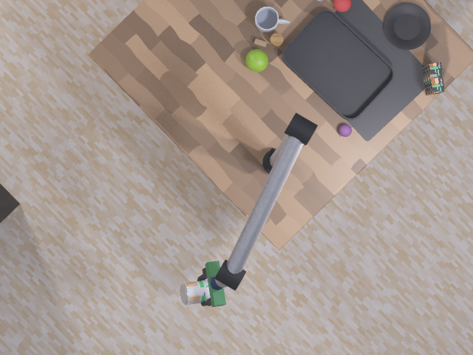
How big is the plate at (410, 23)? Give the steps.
Physical size ≈ 14.6 cm
Edges: (391, 43), (424, 10)
Apparent size = √((424 − 391)² + (43 − 10)²) = 47 px
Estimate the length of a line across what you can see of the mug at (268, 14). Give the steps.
Physical size ≈ 7.2 cm
Edges: (265, 7), (274, 27)
Apparent size = √((274 − 265)² + (27 − 7)²) = 22 px
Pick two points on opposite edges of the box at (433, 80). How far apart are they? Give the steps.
Physical size ≈ 9.2 cm
Edges: (431, 64), (435, 94)
Apparent size = √((435 − 431)² + (94 − 64)²) = 30 px
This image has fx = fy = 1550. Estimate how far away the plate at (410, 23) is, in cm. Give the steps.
Depth = focal length × physical size / apparent size = 1550 × 14.6 / 47 = 481.5 cm
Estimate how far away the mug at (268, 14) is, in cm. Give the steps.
Depth = focal length × physical size / apparent size = 1550 × 7.2 / 22 = 507.3 cm
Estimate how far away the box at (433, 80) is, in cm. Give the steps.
Depth = focal length × physical size / apparent size = 1550 × 9.2 / 30 = 475.3 cm
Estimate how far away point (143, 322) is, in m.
5.517
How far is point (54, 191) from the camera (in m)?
5.514
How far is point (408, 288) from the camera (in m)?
5.516
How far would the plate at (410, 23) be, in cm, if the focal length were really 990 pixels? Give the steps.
Depth = focal length × physical size / apparent size = 990 × 14.6 / 47 = 307.5 cm
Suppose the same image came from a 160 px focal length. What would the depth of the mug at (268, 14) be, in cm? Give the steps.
Depth = focal length × physical size / apparent size = 160 × 7.2 / 22 = 52.4 cm
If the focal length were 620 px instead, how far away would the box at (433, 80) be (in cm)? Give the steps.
Depth = focal length × physical size / apparent size = 620 × 9.2 / 30 = 190.1 cm
